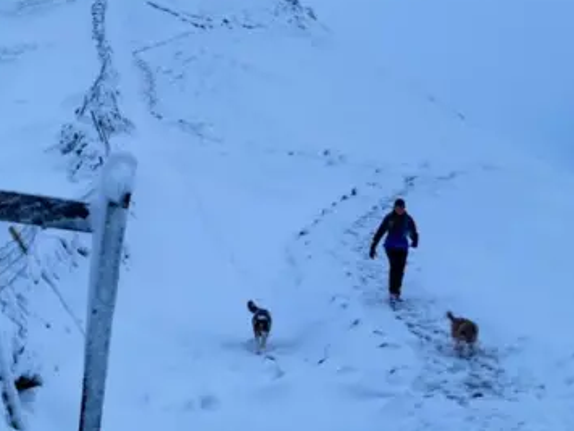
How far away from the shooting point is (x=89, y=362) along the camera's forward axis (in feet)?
13.6

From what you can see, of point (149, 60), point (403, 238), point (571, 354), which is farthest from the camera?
point (149, 60)

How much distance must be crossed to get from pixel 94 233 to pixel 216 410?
4.31m

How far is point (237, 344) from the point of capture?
9.69 m

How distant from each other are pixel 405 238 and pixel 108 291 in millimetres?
7312

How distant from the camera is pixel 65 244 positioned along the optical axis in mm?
10241

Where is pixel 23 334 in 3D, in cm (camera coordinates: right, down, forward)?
(-255, 116, 742)

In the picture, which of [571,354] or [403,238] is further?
[403,238]

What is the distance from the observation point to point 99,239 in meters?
4.06

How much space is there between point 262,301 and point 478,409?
14.6 feet

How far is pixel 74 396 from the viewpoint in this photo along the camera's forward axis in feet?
24.2

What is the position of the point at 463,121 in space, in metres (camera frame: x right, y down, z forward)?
(8.00, -4.28, 36.50)

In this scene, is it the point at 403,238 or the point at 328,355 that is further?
the point at 403,238

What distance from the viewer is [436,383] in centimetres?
831

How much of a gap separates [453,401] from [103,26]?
31622 mm

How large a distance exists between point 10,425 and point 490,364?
17.2 feet

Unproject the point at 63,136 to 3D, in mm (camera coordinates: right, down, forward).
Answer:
(-4935, -1744, 16910)

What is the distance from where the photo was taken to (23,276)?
8305 mm

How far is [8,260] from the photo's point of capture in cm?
815

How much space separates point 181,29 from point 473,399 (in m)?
33.9

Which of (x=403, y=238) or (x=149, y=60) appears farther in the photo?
(x=149, y=60)

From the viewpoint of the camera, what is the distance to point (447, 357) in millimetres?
9019

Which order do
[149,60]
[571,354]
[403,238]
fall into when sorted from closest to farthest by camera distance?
[571,354] → [403,238] → [149,60]
